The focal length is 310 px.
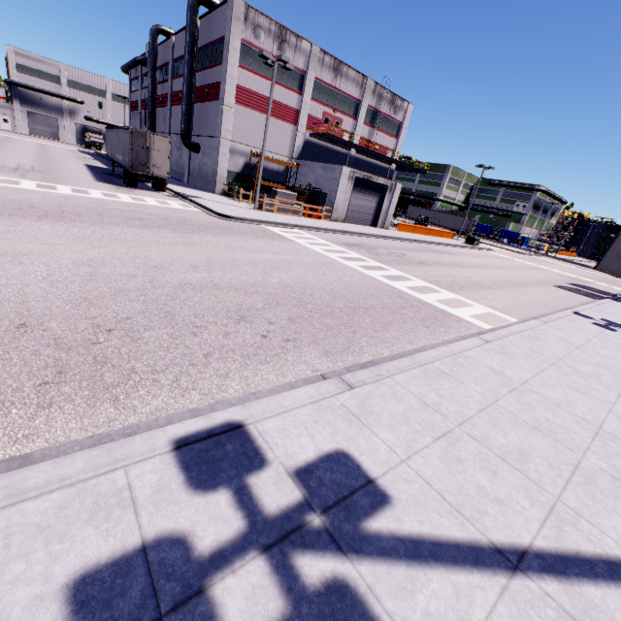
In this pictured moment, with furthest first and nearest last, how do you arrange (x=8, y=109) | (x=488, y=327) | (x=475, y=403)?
(x=8, y=109) → (x=488, y=327) → (x=475, y=403)

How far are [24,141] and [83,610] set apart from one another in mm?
66375

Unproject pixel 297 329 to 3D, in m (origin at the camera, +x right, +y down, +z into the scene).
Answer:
(-0.29, 0.42, 6.85)

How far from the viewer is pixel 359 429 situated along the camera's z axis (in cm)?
393

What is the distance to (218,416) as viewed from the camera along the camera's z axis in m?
3.59

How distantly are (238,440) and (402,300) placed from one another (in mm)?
8582

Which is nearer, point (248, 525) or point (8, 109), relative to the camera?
point (248, 525)

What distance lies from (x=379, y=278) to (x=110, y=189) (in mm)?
18384

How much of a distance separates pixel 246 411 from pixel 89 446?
5.23 feet

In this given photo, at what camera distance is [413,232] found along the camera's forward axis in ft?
125

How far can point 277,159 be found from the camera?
30469mm

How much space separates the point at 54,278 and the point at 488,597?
8509mm

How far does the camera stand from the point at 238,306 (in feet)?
24.0

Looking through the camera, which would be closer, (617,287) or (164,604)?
(164,604)

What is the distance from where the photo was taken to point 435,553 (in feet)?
8.84

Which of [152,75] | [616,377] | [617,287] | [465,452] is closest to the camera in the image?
[465,452]

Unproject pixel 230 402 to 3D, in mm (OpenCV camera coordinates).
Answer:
(-1075, 1231, 4168)

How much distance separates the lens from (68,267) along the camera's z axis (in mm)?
7293

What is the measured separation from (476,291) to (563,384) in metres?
9.21

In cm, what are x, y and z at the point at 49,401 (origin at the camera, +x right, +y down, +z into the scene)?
(-306, 106, 364)

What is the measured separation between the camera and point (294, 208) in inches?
1035

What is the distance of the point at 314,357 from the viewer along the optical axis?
5.88 metres
